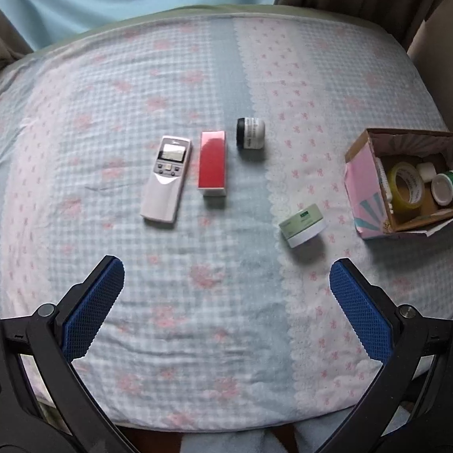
- For my lab report, what is the width of the red box at (213,140)? (in mm) No need to be exact. Spell it out.
- forty-five millimetres
- Is the cardboard box at (374,219) or is the white Midea remote the farther one from the camera?
- the white Midea remote
